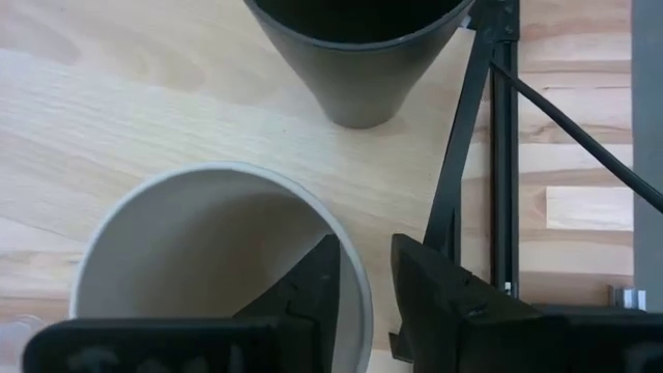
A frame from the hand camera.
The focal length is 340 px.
1. If the white cup at (210, 231) and the tall black cup at (359, 47) were lined up directly in front of the lens without changing how far each is from it, which would stay fully visible, the tall black cup at (359, 47) or the white cup at (210, 231)?
the tall black cup
2. Which direction, right or left, do you sweep the white cup at (210, 231) to get it farther from the gripper, as the camera sees it?
left
3. If you reflected this image in a mirror held along its bottom edge, would the reflection show the white cup at (210, 231) to the right or left of the tall black cup at (359, 47)?
left
4. With only the camera's flash as light, would the tall black cup at (359, 47) receive more flash light than the white cup at (210, 231)?
yes
